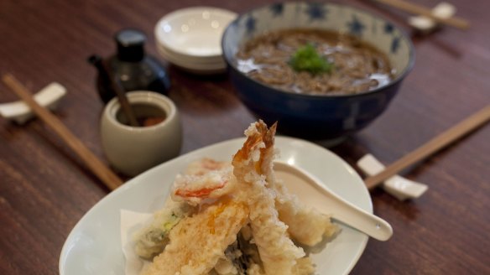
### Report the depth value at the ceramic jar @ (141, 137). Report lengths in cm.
around 66.2 cm

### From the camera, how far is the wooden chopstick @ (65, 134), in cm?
around 70.4 cm

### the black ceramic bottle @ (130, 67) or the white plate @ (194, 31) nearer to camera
the black ceramic bottle

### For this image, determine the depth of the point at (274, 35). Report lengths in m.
around 0.781 m

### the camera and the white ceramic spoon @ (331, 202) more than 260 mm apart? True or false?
true

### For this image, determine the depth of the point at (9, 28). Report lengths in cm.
around 86.8 cm

